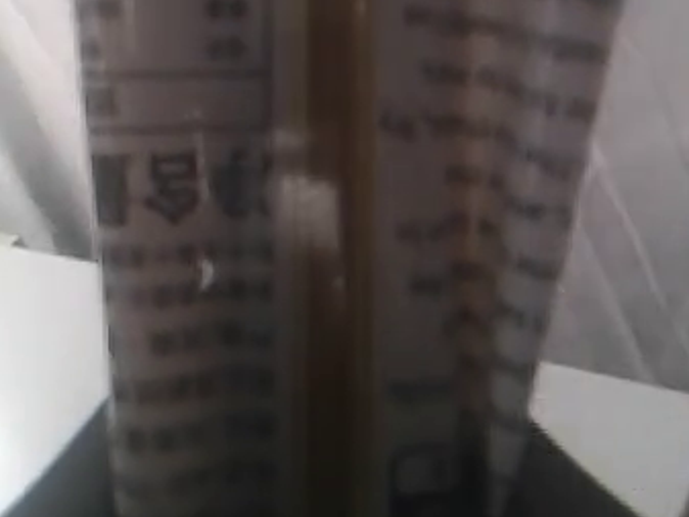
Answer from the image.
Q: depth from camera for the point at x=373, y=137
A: 0.079 metres.
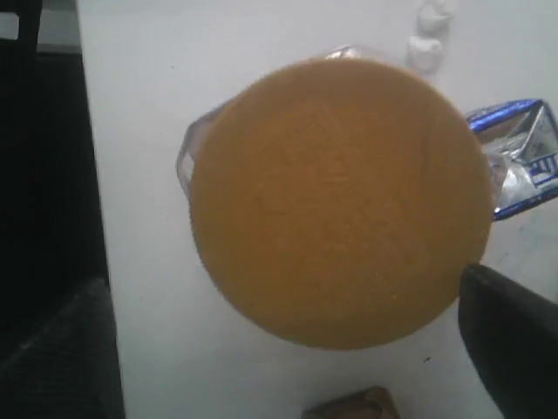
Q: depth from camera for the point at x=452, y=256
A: 0.137 metres.
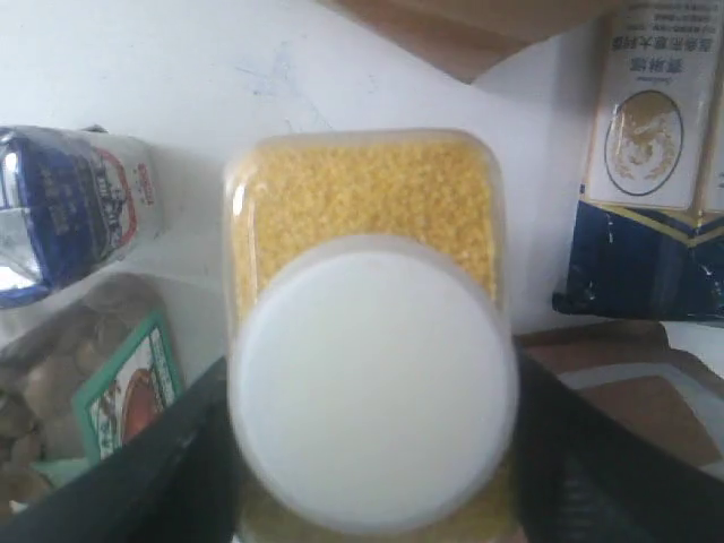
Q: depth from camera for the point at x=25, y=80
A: 0.237 metres.
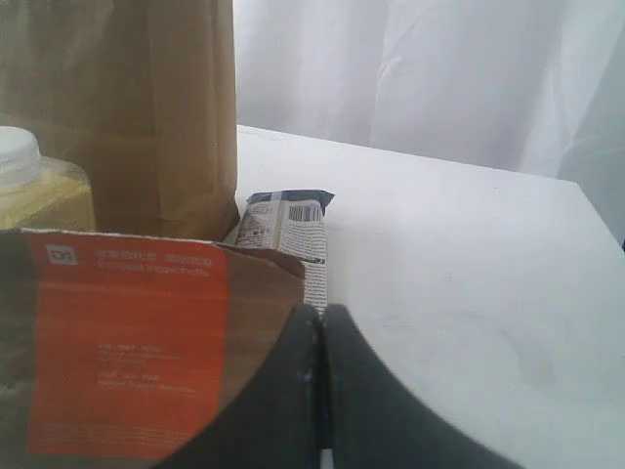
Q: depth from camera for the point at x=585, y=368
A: 0.386 metres.
